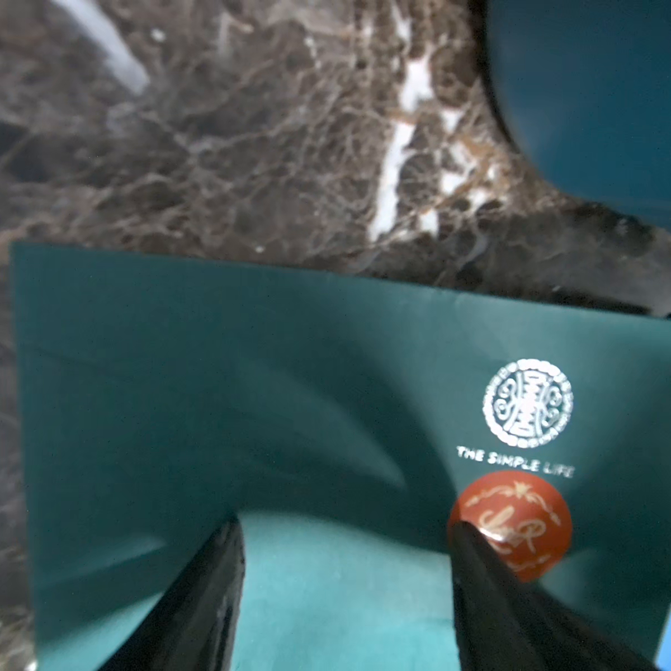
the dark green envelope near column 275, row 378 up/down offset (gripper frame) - 4 cm up
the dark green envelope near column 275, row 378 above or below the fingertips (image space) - above
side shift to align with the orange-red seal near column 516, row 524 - 5 cm to the right
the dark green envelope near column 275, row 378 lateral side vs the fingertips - left
